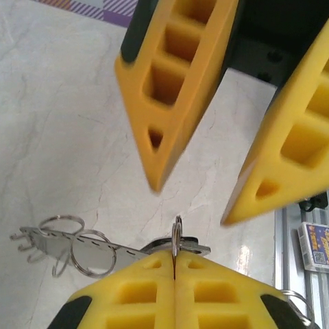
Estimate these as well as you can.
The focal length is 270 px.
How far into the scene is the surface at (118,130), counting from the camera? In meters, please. 0.433 m
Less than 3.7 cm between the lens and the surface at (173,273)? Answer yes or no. no
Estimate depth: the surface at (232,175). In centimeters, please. 41.2 cm
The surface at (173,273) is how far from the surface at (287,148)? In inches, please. 1.9 in
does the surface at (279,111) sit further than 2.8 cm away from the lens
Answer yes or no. yes
